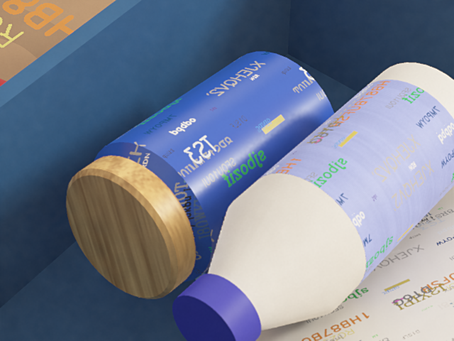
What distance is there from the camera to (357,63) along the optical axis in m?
0.591

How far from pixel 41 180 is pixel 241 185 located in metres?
0.099

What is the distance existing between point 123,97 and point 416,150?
0.155 metres

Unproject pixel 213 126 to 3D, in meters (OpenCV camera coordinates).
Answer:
(-0.005, -0.018, 0.449)

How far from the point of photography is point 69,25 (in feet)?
2.122

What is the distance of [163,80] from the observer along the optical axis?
530mm

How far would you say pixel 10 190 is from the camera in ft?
1.548

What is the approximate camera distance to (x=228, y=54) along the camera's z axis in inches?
22.40

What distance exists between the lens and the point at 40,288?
521 millimetres

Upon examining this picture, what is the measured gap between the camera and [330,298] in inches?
15.31

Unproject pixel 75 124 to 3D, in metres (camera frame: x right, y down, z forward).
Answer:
(-0.068, -0.021, 0.487)

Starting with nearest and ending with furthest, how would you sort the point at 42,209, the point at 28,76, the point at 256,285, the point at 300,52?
the point at 256,285 → the point at 28,76 → the point at 42,209 → the point at 300,52

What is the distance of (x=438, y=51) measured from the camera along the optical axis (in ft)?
1.787

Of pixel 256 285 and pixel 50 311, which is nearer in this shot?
pixel 256 285

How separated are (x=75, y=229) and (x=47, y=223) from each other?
0.180ft

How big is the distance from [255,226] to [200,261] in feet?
0.213

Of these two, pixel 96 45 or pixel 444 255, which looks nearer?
pixel 444 255
